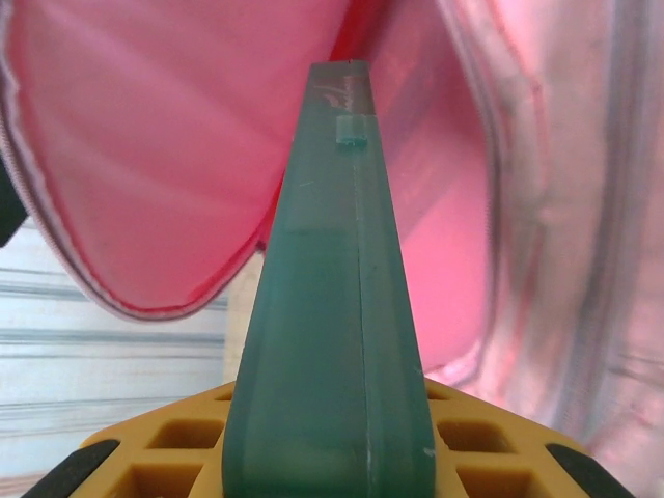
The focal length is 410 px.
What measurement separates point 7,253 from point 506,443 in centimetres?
81.3

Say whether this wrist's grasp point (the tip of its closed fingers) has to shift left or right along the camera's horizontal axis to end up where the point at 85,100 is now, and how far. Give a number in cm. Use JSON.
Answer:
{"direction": "left", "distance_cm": 10.6}

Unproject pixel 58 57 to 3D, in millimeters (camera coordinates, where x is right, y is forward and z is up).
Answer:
(-108, 158, 75)

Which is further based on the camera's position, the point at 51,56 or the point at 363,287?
the point at 51,56

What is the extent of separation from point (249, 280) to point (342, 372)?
2.077 feet

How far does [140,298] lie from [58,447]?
2.101 feet

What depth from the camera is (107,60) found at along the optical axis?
17.1cm

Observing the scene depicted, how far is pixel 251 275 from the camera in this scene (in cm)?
67.5

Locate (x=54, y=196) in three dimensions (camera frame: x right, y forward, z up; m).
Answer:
(-0.115, 0.165, 0.021)

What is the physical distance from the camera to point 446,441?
7.2 cm

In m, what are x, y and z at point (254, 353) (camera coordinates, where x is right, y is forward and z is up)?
(-0.013, 0.065, -0.017)

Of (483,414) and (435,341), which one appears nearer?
(483,414)

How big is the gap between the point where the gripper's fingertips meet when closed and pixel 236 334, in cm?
64.9

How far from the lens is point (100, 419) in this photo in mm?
690

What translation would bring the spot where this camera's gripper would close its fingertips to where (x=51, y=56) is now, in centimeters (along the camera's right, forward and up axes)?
(-11.1, 6.2, 11.0)

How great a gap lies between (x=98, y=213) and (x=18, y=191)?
0.034 metres

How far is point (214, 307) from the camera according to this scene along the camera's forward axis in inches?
32.18

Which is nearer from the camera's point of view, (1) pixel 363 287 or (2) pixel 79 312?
(1) pixel 363 287

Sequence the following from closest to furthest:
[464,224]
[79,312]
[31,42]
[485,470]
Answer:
[485,470] → [31,42] → [464,224] → [79,312]

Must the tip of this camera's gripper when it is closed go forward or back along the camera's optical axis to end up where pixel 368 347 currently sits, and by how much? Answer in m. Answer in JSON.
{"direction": "back", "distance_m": 0.029}

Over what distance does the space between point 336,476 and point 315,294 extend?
3.0 centimetres

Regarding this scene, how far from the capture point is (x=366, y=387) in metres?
0.059

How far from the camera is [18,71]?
0.151 m

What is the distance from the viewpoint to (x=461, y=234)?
20.1cm

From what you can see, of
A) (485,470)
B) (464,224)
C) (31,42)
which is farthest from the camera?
(464,224)

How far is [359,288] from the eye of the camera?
0.074 meters
